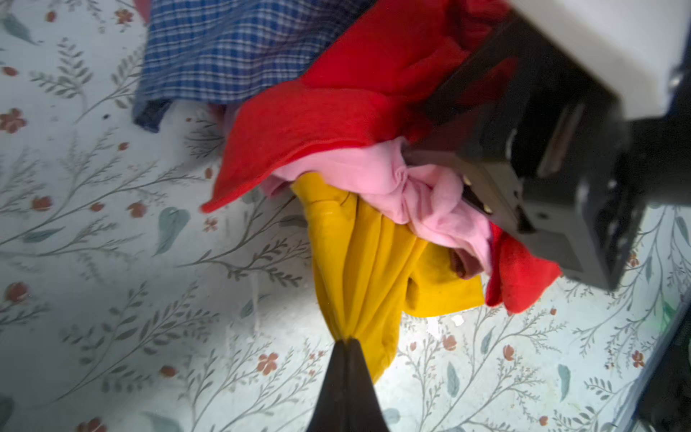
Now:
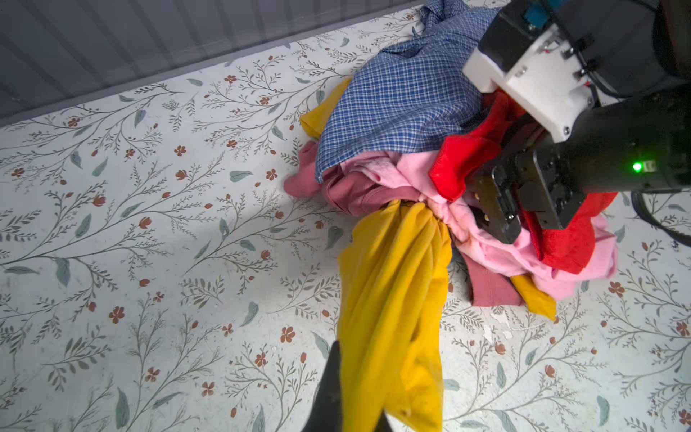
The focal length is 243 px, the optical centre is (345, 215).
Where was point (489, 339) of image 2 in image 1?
[435, 333]
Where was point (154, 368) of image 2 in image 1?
out of view
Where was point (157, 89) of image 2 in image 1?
out of view
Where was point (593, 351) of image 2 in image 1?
[552, 311]
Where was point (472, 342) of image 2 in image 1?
[413, 346]
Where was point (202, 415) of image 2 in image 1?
out of view
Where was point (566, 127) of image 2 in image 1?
moved
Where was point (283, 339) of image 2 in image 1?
out of view
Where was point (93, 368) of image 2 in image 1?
out of view
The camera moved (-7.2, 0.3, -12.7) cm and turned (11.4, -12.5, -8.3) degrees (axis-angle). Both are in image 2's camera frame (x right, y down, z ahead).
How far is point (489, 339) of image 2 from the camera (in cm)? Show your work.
Match in image 1: (435, 333)
Lens distortion: small, but non-square pixels can throw off triangulation
Estimated depth: about 28.5 cm
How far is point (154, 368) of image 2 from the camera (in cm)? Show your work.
Match in image 1: out of view, so can't triangulate
Estimated depth: about 26.1 cm
